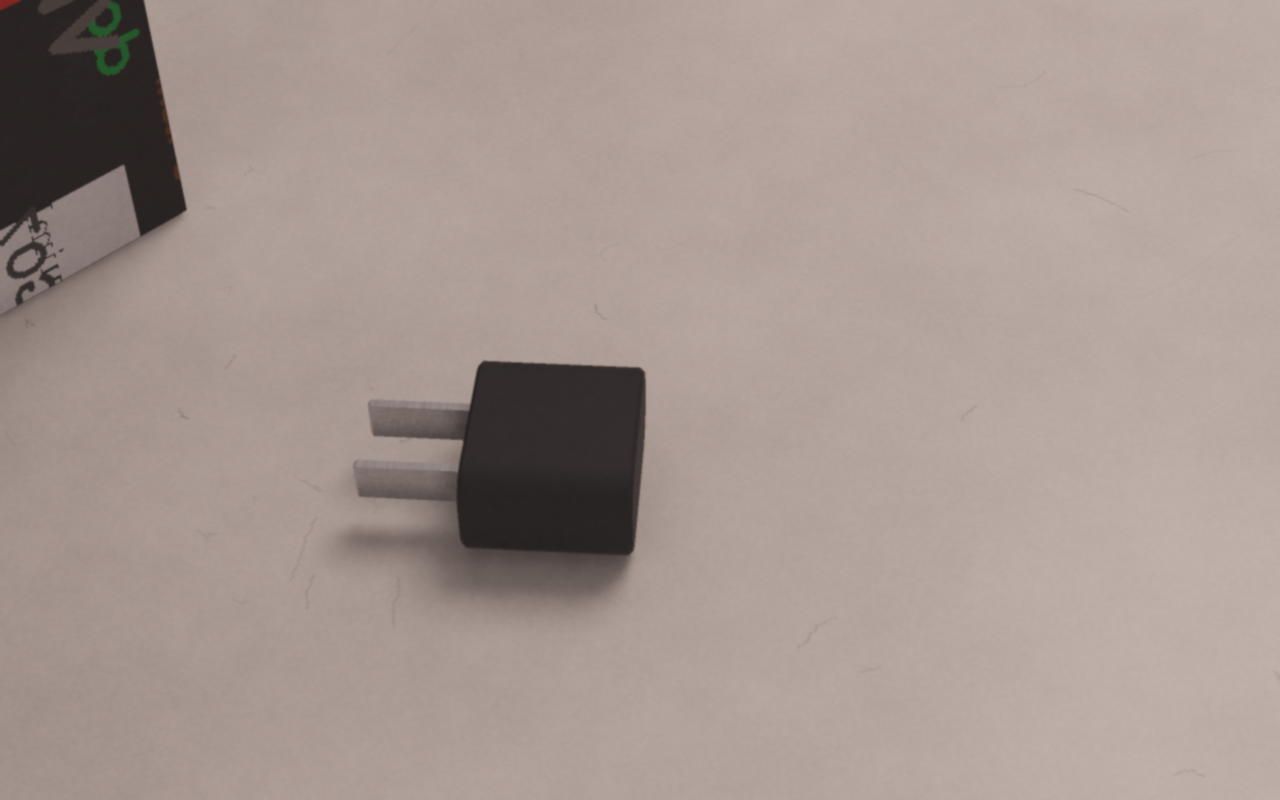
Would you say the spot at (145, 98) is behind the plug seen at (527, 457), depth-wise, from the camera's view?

yep

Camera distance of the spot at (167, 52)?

38.2 cm

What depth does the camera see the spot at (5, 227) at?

31.7 cm

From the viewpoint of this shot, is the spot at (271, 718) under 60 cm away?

yep

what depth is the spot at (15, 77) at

30.4 cm

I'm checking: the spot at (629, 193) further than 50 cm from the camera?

nope

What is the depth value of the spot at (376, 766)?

26.0 cm

